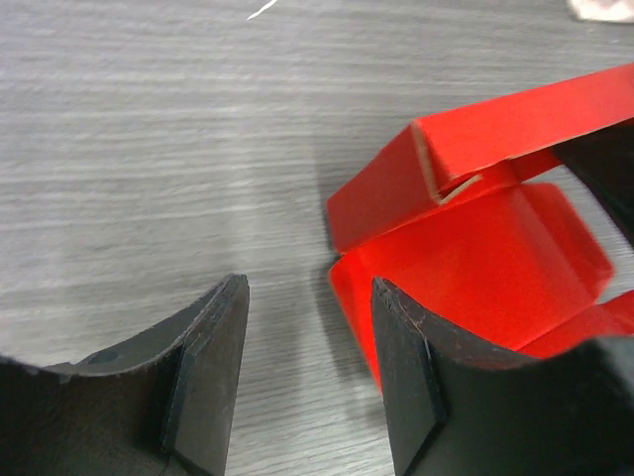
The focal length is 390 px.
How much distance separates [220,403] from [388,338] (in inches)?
2.05

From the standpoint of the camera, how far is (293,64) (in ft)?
0.68

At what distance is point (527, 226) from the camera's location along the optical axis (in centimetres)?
21.0

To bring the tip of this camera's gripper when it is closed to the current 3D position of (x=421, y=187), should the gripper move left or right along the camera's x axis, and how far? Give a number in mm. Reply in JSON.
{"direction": "right", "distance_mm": 35}

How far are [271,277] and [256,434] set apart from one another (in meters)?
0.07

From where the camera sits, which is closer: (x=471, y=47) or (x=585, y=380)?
(x=585, y=380)

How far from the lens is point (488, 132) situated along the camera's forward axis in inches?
4.80

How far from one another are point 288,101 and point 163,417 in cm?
17.0

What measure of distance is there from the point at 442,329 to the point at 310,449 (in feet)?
0.37

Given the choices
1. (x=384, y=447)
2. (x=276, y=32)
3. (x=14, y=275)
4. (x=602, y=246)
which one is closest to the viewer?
(x=14, y=275)

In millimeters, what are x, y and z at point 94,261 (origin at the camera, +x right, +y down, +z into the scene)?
(-95, 9, 164)

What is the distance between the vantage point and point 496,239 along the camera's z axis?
0.20 m

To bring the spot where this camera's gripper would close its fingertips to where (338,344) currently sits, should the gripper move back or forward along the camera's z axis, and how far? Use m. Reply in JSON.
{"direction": "forward", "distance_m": 0.036}

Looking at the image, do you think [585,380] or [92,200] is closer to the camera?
[585,380]

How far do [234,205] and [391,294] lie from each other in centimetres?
9.3

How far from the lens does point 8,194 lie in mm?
159

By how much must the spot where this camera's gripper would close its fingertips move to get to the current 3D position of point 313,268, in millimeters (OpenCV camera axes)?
(1, -5, 40)

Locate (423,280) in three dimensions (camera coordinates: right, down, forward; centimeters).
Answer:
(5.1, 1.9, 18.9)

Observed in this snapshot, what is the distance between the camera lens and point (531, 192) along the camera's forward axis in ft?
0.72

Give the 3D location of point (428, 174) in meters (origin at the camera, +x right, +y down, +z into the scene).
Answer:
(0.033, -0.020, 0.117)

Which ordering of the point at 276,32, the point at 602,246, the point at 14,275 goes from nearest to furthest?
the point at 14,275 < the point at 276,32 < the point at 602,246

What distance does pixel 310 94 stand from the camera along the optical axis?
0.676 feet

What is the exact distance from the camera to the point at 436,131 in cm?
11.6

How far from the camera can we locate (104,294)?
16.2cm

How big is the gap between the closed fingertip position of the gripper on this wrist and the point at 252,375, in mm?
54

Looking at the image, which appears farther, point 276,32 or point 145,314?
point 276,32
